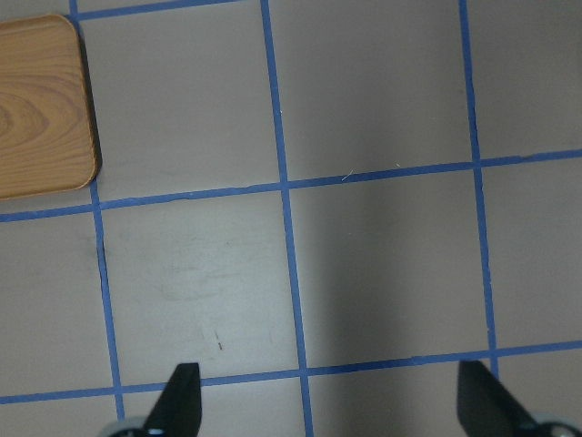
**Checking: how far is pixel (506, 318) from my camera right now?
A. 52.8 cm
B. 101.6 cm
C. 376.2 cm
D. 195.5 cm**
A.

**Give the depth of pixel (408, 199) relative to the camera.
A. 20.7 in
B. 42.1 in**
A.

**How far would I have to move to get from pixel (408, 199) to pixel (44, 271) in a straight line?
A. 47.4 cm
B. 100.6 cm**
A.

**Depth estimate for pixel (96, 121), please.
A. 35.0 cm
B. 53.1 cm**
B.

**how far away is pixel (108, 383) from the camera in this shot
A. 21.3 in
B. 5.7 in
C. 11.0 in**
A.

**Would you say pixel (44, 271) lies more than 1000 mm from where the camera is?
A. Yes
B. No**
B.

